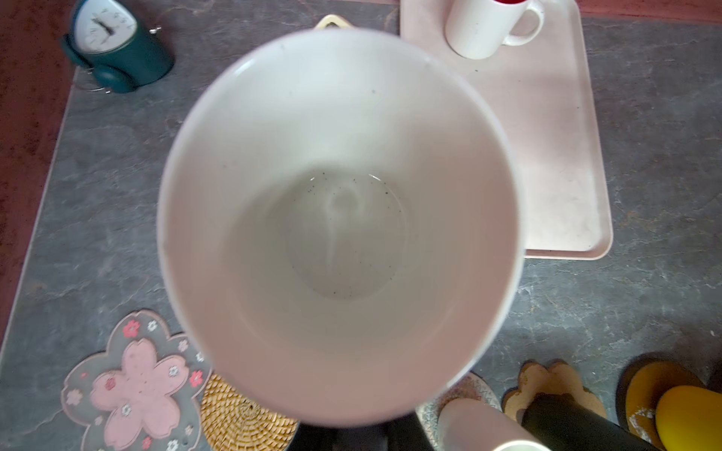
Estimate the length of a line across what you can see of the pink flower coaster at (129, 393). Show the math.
Real span ≈ 15.1 cm
Opposite edges: (65, 380), (207, 380)
Span in the image = 207 - 65 = 142 px
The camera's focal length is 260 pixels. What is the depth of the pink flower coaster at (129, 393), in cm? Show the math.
Depth = focal length · real span / span in the image = 260 · 15.1 / 142 = 27.6 cm
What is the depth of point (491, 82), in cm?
36.5
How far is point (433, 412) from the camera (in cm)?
28.5
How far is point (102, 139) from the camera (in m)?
0.332
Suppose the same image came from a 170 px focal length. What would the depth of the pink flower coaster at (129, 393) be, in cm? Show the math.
Depth = focal length · real span / span in the image = 170 · 15.1 / 142 = 18.1 cm
